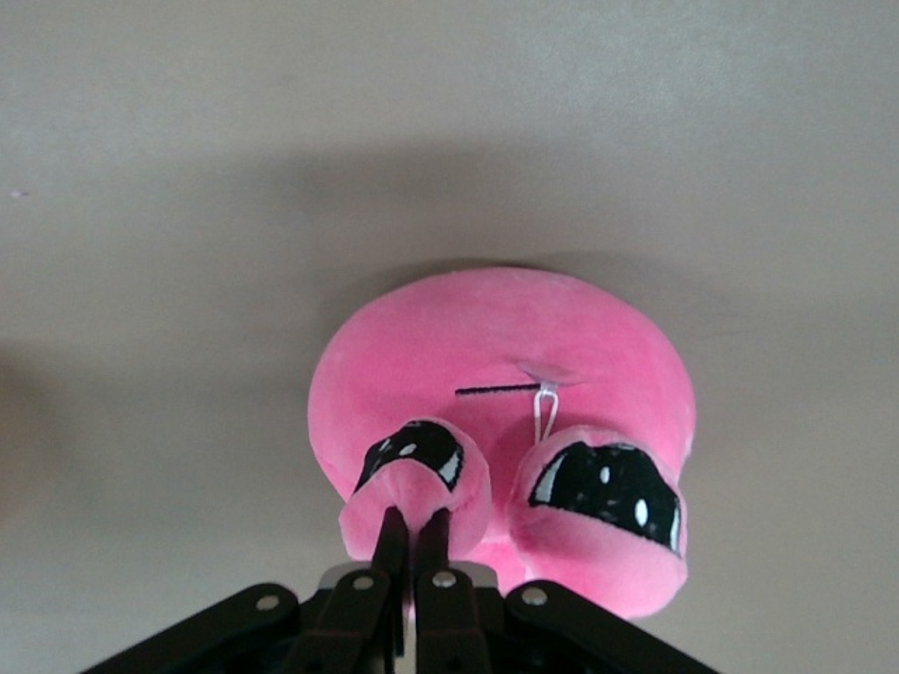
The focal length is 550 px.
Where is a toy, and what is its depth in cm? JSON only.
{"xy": [507, 396], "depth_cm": 20.9}
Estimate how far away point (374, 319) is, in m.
0.261
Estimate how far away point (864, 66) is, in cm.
25.3
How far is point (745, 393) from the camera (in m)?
0.322
